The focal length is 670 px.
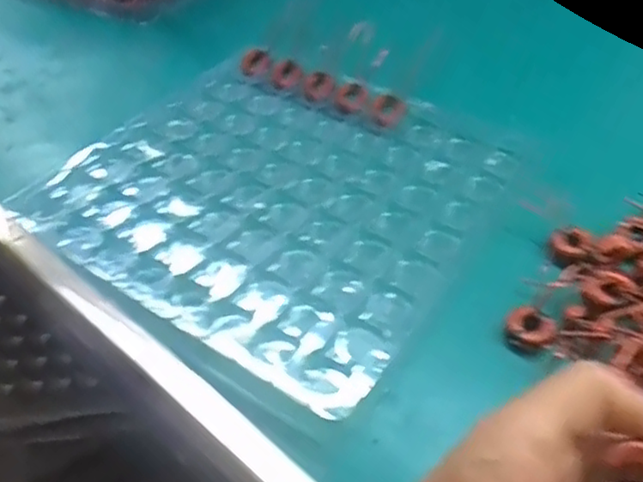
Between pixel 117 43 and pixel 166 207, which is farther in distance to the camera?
pixel 117 43

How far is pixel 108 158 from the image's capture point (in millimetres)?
502

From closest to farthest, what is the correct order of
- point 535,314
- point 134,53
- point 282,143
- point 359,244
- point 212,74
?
1. point 535,314
2. point 359,244
3. point 282,143
4. point 212,74
5. point 134,53

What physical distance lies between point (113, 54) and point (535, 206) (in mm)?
450

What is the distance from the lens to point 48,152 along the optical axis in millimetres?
558

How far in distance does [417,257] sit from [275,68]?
247 mm

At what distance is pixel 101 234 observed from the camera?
44.9 cm

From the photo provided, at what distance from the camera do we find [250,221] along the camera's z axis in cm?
46.2

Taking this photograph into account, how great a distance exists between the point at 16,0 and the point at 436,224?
583 millimetres

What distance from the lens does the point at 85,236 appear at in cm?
44.6

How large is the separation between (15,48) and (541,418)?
63.8 centimetres

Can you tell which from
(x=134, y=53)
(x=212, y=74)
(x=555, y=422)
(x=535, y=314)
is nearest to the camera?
(x=555, y=422)

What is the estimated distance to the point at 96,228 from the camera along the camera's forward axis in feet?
1.484

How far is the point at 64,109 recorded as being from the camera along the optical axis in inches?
23.56

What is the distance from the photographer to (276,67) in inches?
23.41

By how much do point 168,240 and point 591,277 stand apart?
0.879ft

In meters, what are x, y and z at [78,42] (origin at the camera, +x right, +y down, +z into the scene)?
(-0.255, -0.209, 0.692)

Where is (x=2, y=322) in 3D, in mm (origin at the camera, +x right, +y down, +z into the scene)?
(-413, 105, 849)

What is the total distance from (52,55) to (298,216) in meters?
0.379

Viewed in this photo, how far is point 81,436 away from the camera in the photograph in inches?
37.28

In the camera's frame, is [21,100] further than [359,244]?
Yes

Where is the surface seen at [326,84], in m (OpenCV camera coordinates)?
(0.004, -0.133, 0.571)

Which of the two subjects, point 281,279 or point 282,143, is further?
point 282,143
